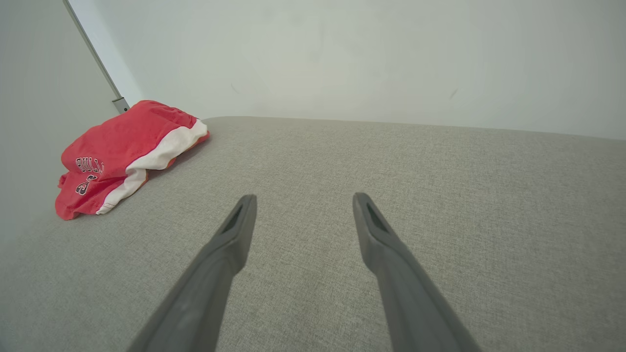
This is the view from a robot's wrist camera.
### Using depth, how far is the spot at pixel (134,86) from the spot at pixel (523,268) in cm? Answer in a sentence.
I'd say 126.3 cm.

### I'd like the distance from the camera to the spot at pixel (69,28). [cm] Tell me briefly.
Maybe 73.2 cm.

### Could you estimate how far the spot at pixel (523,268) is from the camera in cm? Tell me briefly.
Looks like 15.2 cm.

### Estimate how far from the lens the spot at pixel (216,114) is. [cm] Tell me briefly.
Estimated at 80.6 cm.

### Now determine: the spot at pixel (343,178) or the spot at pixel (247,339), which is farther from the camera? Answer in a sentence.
The spot at pixel (343,178) sits farther back.

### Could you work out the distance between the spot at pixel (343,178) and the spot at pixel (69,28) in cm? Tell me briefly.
About 110.6 cm.

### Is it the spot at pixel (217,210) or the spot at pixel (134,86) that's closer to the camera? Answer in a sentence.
The spot at pixel (217,210) is nearer.

